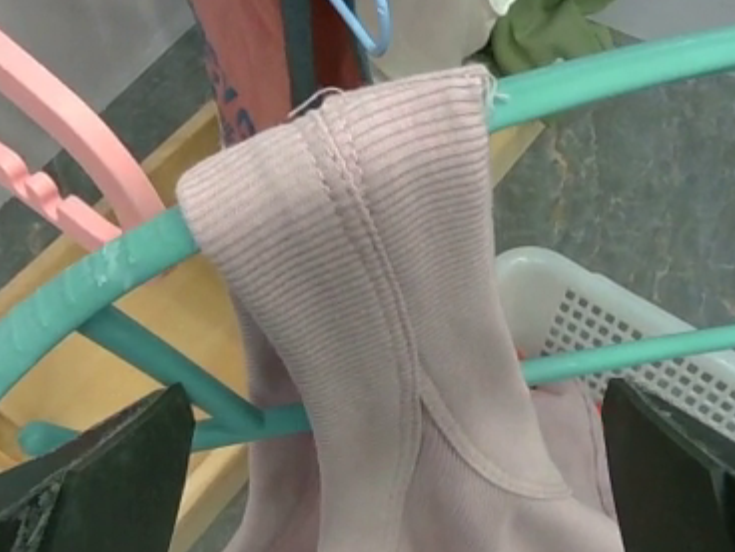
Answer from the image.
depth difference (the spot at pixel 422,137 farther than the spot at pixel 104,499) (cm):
2.8
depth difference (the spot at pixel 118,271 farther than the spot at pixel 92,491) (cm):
3.1
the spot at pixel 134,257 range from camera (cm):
13.8
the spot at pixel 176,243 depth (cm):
14.0
